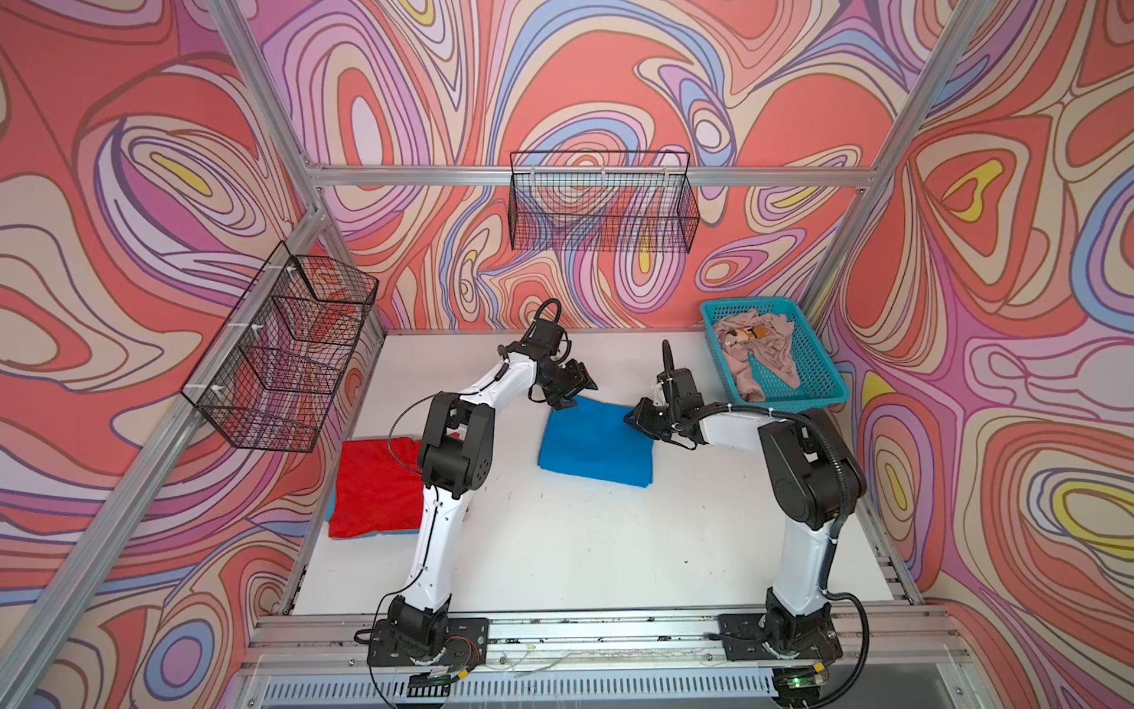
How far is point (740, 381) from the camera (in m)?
1.004
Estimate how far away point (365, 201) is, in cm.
97.5
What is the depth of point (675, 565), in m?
0.833
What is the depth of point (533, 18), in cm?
75.1
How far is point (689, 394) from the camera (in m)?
0.829
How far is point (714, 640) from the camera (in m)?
0.743
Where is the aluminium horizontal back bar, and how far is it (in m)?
(318, 176), 0.907 m
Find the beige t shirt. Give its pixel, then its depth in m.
(768, 338), 1.178 m
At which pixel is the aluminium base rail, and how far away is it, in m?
(532, 661), 0.738 m
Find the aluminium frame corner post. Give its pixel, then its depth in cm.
(964, 16), 72.0 cm
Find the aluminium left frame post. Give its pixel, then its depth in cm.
(175, 432), 58.5 cm
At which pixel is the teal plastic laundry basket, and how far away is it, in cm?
(771, 356), 117.5 cm
